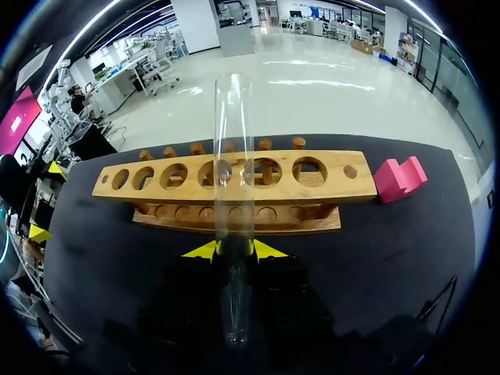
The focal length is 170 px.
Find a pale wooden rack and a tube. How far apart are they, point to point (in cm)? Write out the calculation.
Pale wooden rack: at (170, 193), depth: about 10.1 cm
Tube: at (233, 140), depth: about 8.7 cm
Gap in the image plane: about 5.1 cm
Depth gap = 10.1 - 8.7 = 1.4 cm
Total distance = sqrt(gap in the image plane^2 + depth gap^2) = sqrt(5.1^2 + 1.4^2) = 5.3 cm
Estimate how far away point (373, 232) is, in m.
0.132
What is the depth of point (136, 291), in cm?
13.4
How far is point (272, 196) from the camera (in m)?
0.089
